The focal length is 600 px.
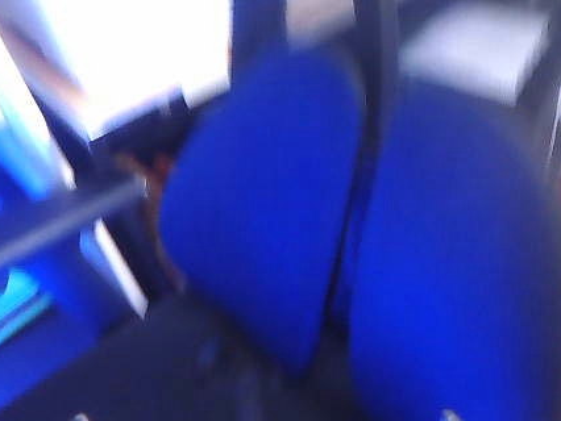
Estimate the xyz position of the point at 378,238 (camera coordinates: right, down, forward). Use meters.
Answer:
(0.069, 0.020, 0.416)

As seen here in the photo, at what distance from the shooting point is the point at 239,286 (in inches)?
23.78

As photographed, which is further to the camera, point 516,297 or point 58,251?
point 58,251

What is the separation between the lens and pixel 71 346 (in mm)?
851

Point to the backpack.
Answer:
[261, 420]

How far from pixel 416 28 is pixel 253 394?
0.683 meters

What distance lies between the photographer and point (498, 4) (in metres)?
1.066

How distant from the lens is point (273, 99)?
461 mm

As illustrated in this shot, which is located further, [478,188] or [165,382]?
[165,382]

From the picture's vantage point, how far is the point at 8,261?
1.937 feet

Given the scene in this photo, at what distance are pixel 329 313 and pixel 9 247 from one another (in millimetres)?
309

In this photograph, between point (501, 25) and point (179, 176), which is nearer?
point (179, 176)

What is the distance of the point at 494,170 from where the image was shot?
1.027ft

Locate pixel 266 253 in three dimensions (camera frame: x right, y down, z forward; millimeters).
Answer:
(-12, 38, 542)

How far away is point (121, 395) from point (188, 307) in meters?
0.122

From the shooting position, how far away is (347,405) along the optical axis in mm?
597

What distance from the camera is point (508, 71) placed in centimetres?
91.0

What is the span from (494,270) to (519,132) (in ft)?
0.277
